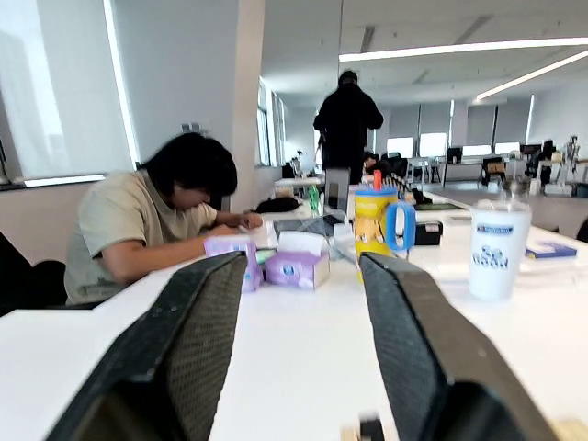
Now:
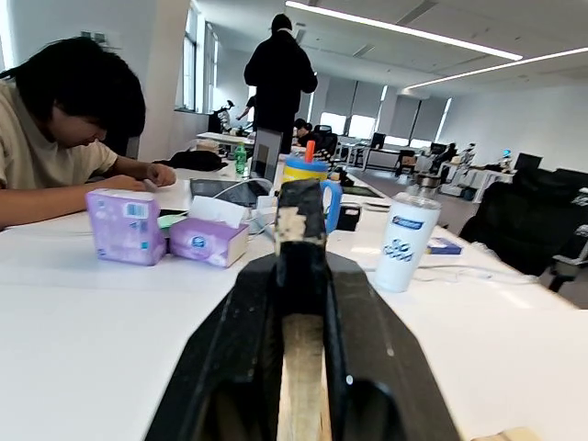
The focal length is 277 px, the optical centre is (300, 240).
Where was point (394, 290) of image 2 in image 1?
[493, 299]
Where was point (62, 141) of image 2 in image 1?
[179, 207]
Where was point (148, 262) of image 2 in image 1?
[251, 289]
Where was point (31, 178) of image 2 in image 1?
[161, 237]
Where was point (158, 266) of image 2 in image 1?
[259, 292]
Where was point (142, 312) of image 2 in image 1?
[251, 329]
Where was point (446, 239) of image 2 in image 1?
[555, 242]
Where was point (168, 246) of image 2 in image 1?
[265, 276]
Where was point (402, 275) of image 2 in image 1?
[500, 282]
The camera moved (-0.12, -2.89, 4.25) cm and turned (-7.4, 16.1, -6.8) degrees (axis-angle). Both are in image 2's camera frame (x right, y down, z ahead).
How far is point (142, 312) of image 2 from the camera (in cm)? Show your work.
In image 1: (251, 329)
Lens distortion: small
Without the rotation = (251, 329) rotated by (7.4, -16.1, 6.8) degrees = (158, 286)
Shift in y = 286 - 312 = -26 px
Pixels from centre = 286 - 240 = 46 px
Depth = (focal length * move down - pixels from centre * move ahead) / shift = (277 * (-2.89) - 46 * 4.25) / (-26) = (-800.53 - 195.5) / (-26) = -996.03 / (-26) = 38.3 cm
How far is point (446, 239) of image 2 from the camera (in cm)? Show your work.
In image 1: (555, 242)
Lens distortion: small
Without the rotation = (555, 242) rotated by (7.4, -16.1, 6.8) degrees = (439, 230)
Shift in y = 230 - 239 = -9 px, too small to triangulate
Estimated depth ≈ 83.3 cm
